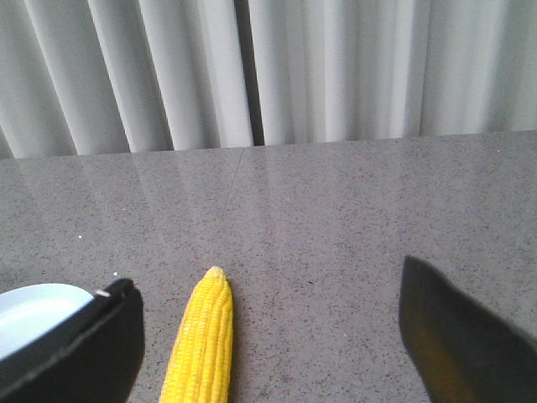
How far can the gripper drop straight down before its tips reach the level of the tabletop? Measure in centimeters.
23.5 cm

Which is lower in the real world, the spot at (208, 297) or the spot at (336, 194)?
The spot at (336, 194)

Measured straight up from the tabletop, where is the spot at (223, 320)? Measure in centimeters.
3.7 cm

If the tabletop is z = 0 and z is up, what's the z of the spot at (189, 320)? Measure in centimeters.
4.6 cm

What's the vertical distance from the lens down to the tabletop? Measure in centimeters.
32.3 cm

